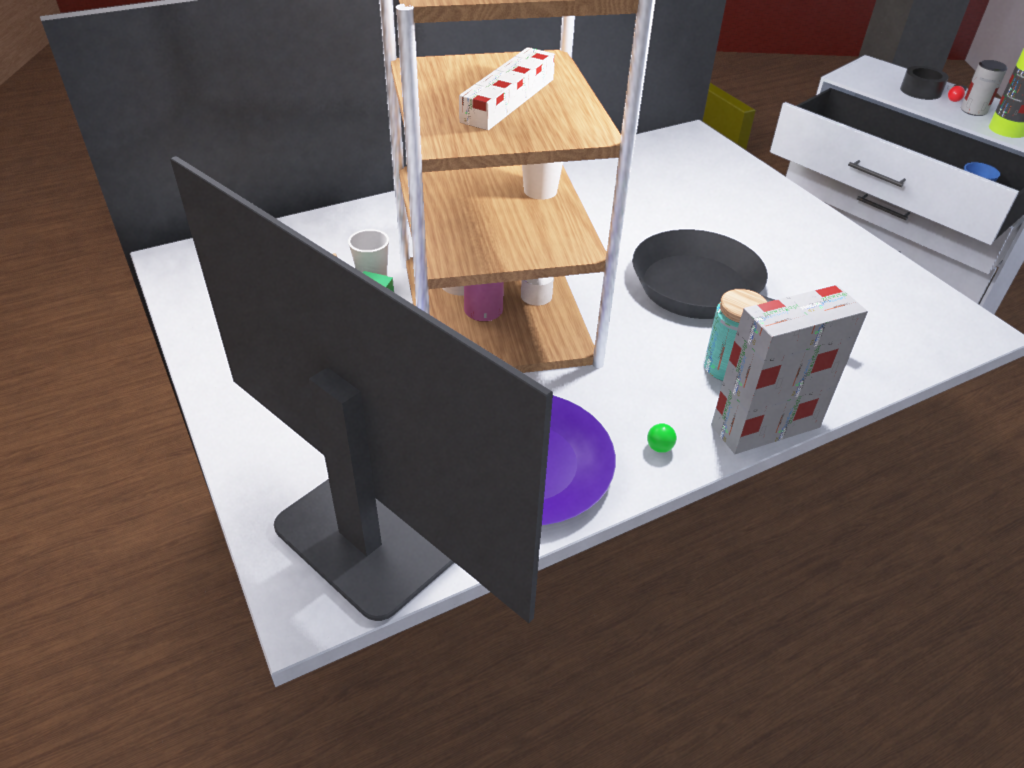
Query: How much greater is the camera distance to the cup near (374, 257) than to the box near (505, 88)?
Result: 1 foot
Query: From the camera, how far is the cylinder near (537, 291)?
Result: 5 feet
Query: How far is the point at (318, 496) from me, looking through this camera?
Result: 4 feet
Query: i need the depth for the pan near (696, 270)
Result: 5 feet
Query: What distance separates the cup near (374, 257) from the pan near (696, 270)?
Result: 2 feet
